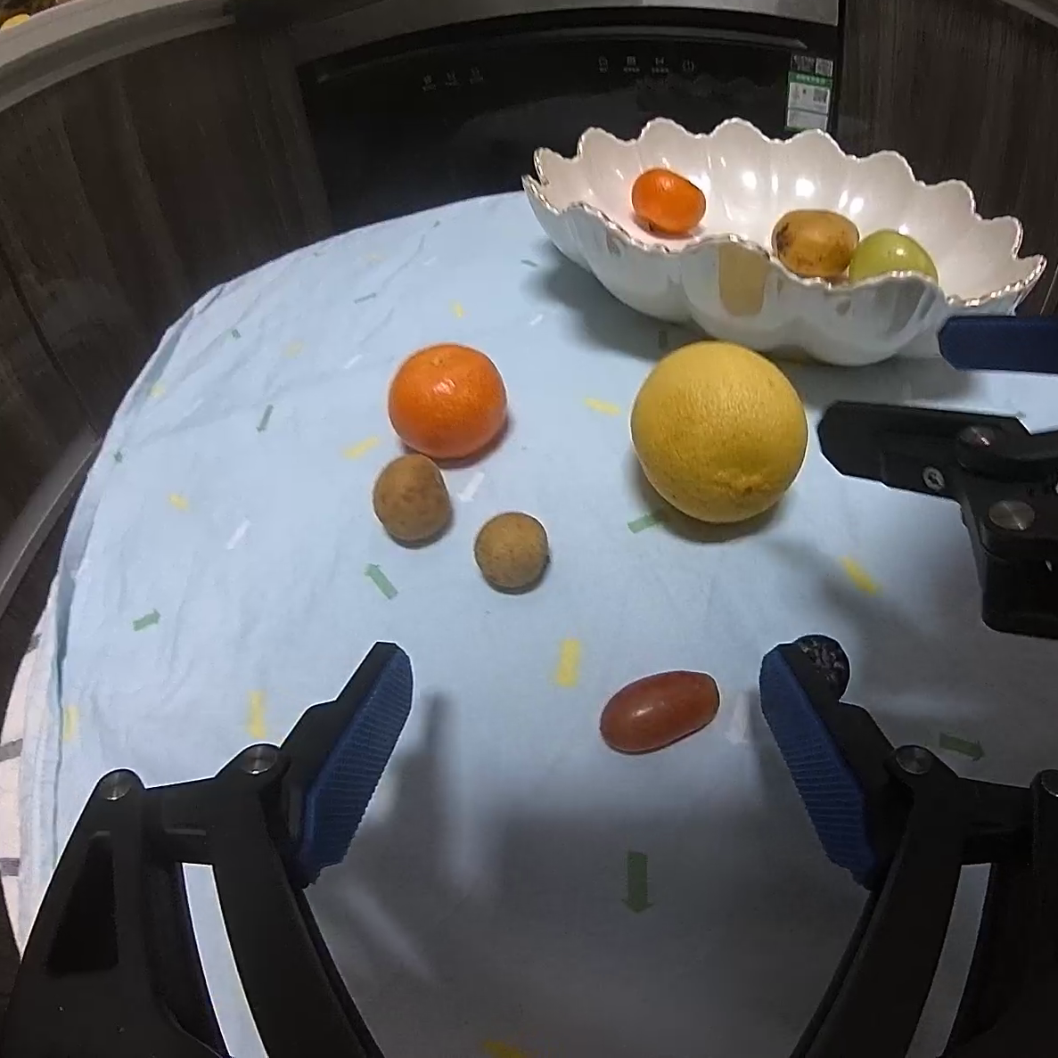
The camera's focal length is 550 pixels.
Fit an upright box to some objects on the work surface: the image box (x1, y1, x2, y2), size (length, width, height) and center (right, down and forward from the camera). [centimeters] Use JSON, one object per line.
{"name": "brown longan", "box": [474, 512, 549, 592], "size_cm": [2.0, 1.8, 1.6], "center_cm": [-0.5, 0.8, 16.2]}
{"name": "brown longan", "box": [373, 454, 452, 545], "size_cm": [2.3, 2.0, 2.0], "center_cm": [-3.8, -0.8, 17.7]}

